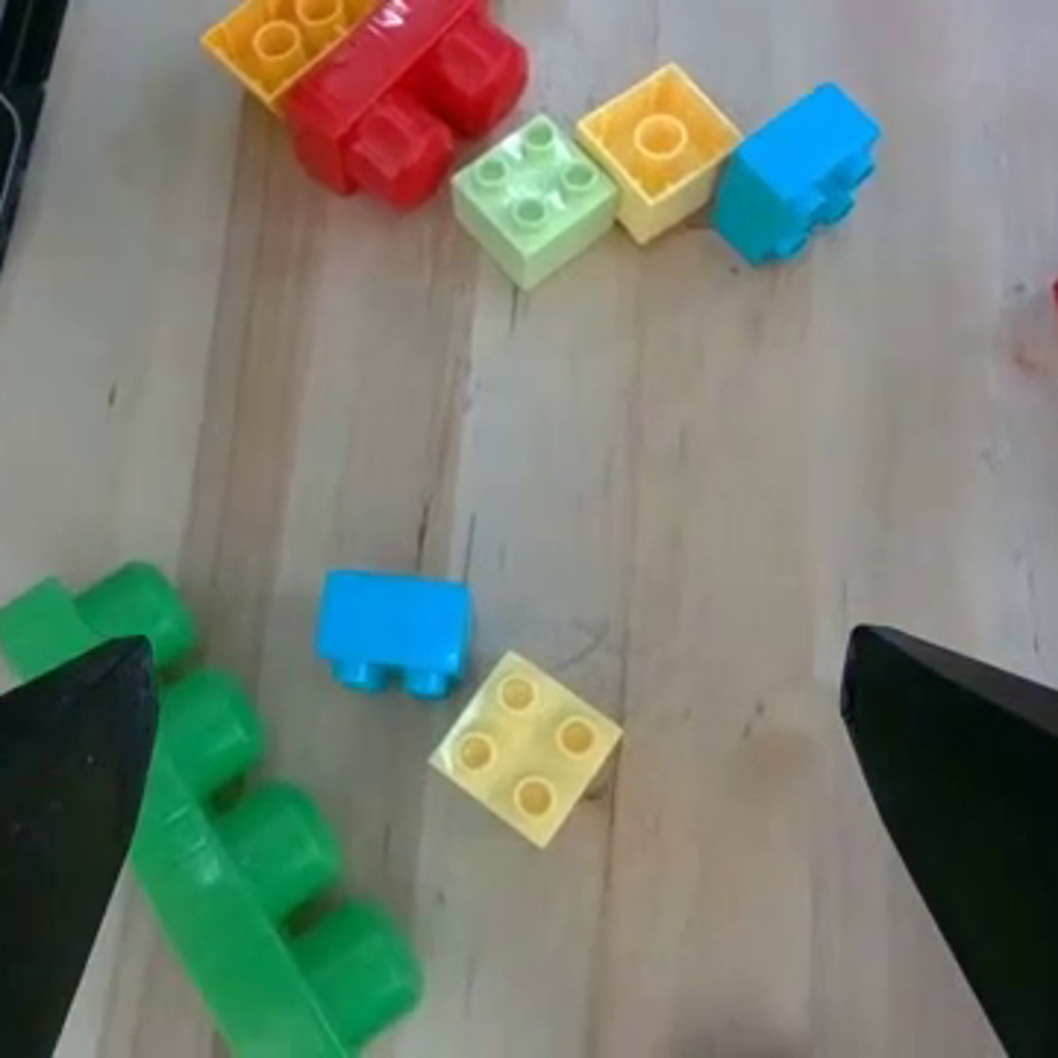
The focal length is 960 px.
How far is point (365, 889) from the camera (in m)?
0.23
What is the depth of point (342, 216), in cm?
27.4
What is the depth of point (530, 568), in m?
0.24
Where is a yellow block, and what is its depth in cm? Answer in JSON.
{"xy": [527, 747], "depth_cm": 21.1}
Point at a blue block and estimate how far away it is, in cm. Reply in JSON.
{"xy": [395, 618], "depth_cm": 21.0}
